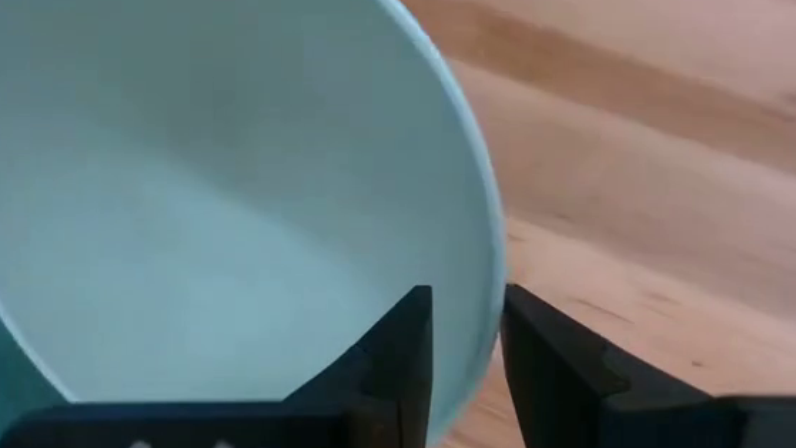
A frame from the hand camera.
### In the wrist view, how should the gripper be shifted to sit in line with the pale mint bowl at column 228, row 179?
A) 7.5 centimeters left and 1.7 centimeters up
B) 7.5 centimeters right and 1.7 centimeters up
A

### Forward gap along the tool axis between gripper tips and the pale mint bowl?
A) 1.3 centimeters
B) 2.6 centimeters
C) 5.1 centimeters
D) 0.7 centimeters
C

